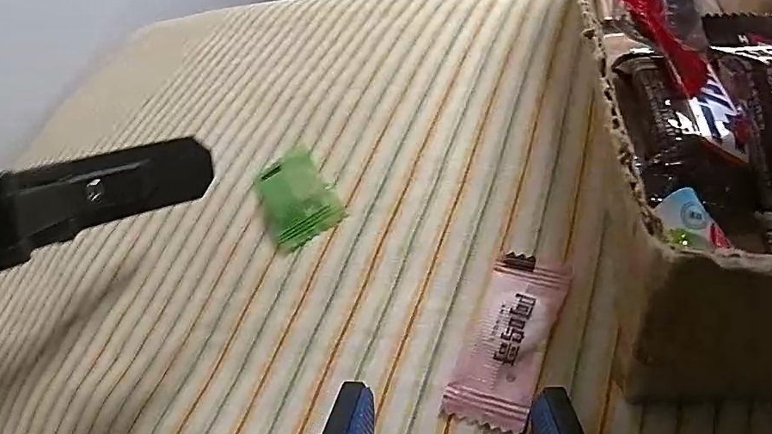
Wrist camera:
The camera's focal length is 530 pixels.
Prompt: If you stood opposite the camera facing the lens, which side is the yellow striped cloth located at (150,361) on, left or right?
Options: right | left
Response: right

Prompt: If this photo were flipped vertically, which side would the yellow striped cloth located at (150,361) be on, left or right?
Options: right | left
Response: left

